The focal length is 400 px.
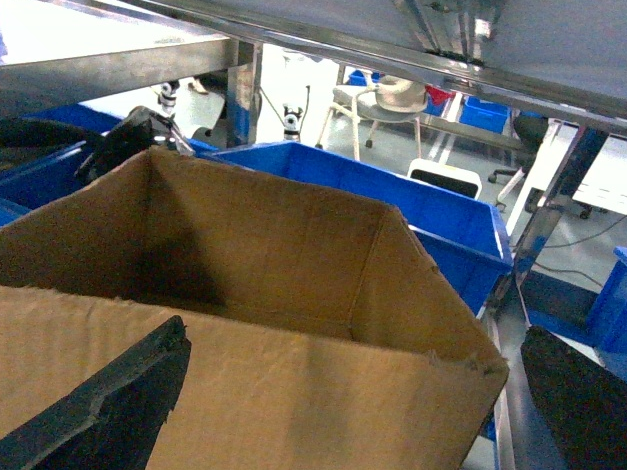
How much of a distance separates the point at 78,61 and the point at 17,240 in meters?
0.37

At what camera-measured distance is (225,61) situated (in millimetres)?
835

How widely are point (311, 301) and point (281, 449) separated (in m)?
0.33

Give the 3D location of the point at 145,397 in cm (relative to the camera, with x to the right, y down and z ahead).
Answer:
(-3.3, 3.2, 7.9)

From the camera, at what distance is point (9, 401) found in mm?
224

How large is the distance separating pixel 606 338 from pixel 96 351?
33.26 inches

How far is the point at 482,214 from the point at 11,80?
78.5 cm

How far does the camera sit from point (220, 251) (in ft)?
1.78

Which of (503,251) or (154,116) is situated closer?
(503,251)

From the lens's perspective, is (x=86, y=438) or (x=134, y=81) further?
(x=134, y=81)

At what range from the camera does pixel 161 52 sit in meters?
0.68

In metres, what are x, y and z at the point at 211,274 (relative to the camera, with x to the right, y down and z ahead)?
(-0.140, 0.055, 0.555)

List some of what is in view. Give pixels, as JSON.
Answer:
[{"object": "steel rail", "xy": [392, 49]}]

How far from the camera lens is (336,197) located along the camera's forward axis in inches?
20.37

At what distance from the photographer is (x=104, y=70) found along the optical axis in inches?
23.31

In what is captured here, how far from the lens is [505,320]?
30.20 inches

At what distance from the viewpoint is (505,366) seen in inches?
9.17

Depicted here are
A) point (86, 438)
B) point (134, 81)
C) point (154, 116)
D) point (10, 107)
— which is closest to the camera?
point (86, 438)
